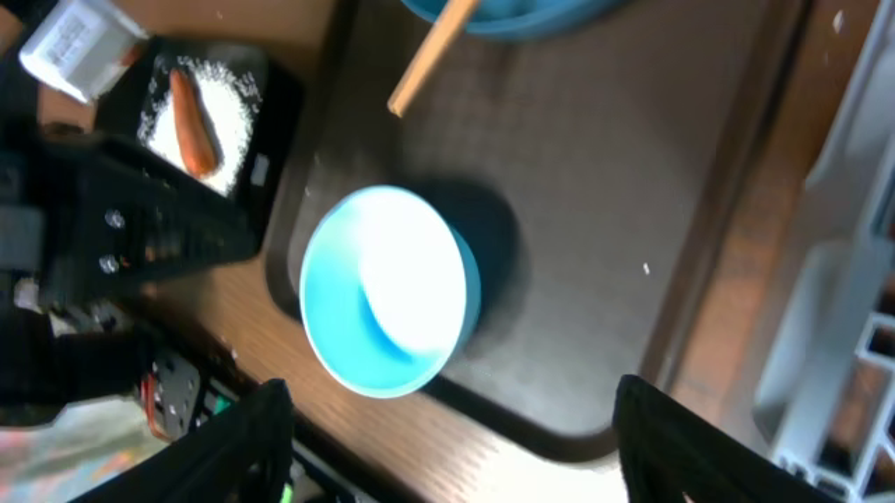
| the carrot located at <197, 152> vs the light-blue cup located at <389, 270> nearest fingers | The light-blue cup |
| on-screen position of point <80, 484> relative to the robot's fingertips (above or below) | Below |
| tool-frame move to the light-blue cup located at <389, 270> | Left by 1.5 inches; down by 2.9 inches; forward by 8.2 inches |
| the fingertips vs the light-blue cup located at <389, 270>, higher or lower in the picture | Lower |
